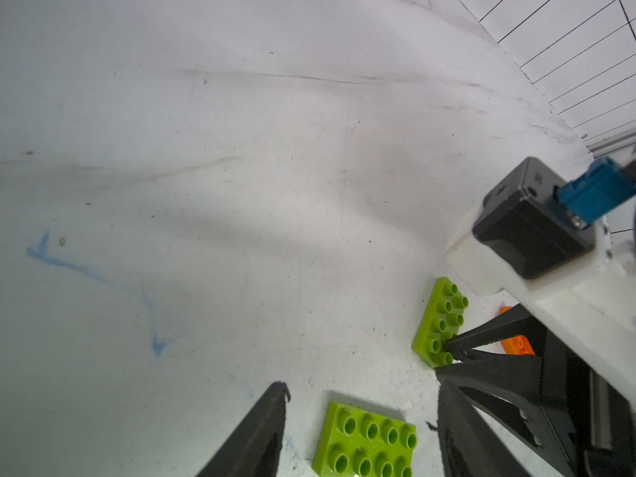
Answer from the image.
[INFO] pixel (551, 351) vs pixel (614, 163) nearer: pixel (614, 163)
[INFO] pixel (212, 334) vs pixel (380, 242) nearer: pixel (212, 334)
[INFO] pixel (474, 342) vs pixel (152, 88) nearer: pixel (152, 88)
